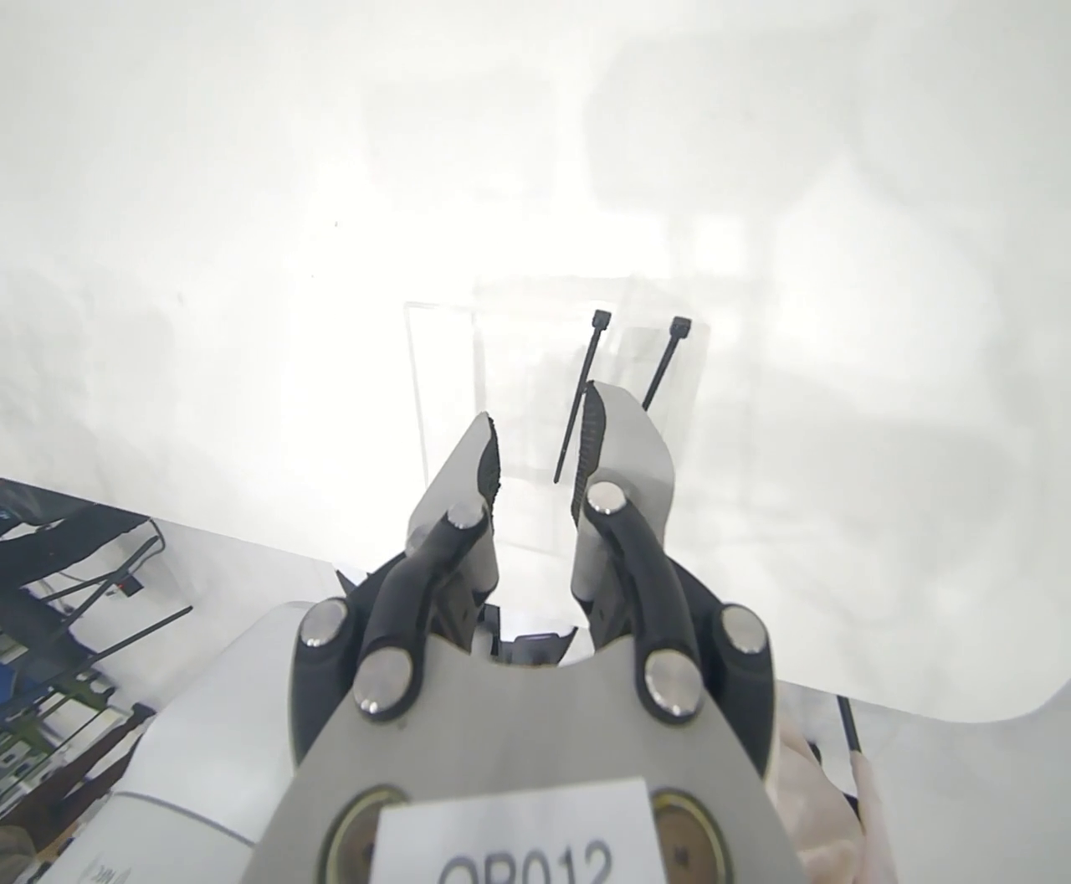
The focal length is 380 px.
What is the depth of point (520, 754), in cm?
6.1
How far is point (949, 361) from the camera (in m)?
0.119
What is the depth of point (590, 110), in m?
0.119
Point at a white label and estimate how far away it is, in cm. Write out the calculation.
Position in the image: (592, 833)
Endpoints: (377, 831), (654, 831)
Size in pixels = 654 - 377 = 277 px
Real size ~ 4.1 cm
Distance = focal length * real size / size in pixels = 380 * 4.1 / 277 = 5.6 cm
